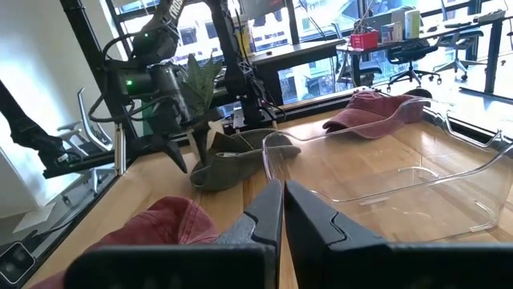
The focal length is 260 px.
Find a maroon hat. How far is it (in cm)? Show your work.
Position in the image: (371, 107)
Opposite edges: (340, 112), (421, 120)
Size in the image = √((421 - 340)² + (120 - 112)²) = 81 px
Real size ≈ 17.7 cm
Depth = focal length · real size / size in the image = 260 · 17.7 / 81 = 56.8 cm
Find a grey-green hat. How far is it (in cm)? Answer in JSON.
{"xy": [237, 169], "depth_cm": 50.5}
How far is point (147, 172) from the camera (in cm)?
65.7
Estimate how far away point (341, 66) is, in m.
3.291
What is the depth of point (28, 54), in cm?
274.5
